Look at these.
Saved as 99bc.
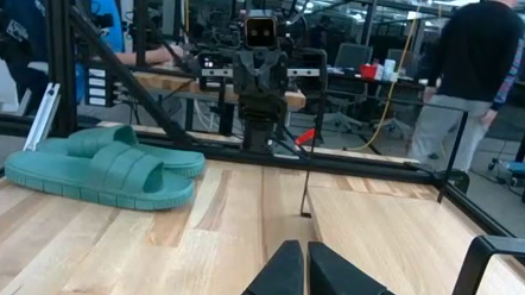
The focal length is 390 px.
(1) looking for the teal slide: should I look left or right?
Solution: left
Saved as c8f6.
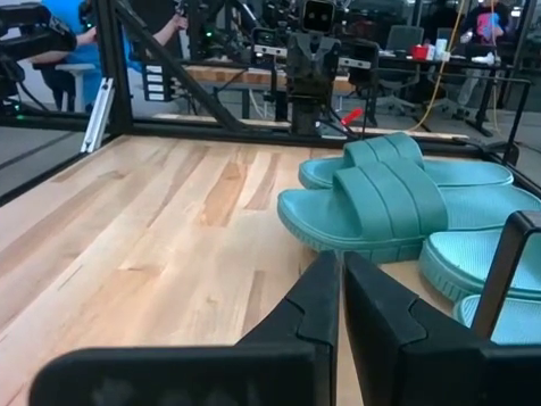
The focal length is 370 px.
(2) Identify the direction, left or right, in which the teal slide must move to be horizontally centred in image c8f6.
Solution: left
